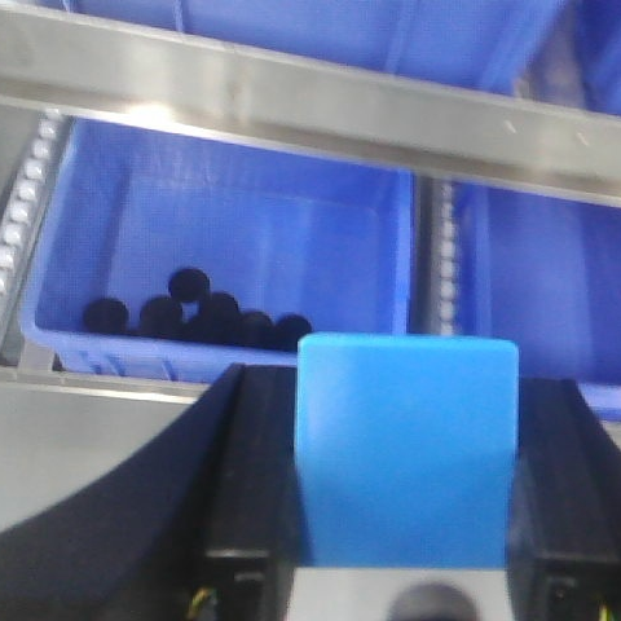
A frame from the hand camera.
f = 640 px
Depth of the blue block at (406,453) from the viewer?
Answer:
100 millimeters.
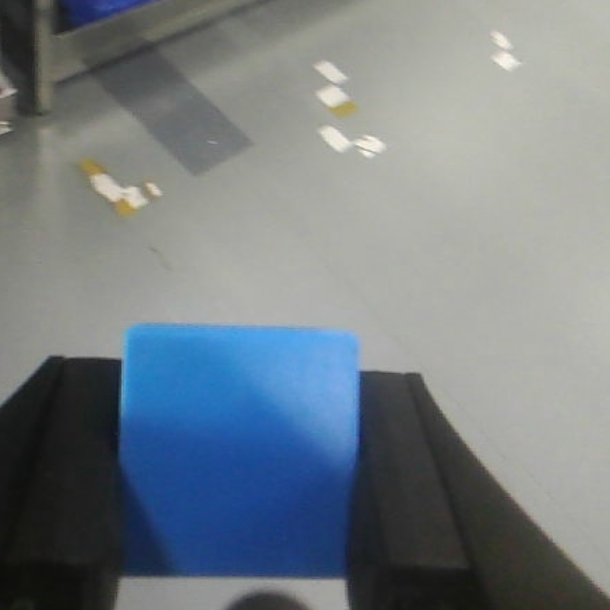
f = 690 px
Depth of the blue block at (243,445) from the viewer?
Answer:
99 millimeters.
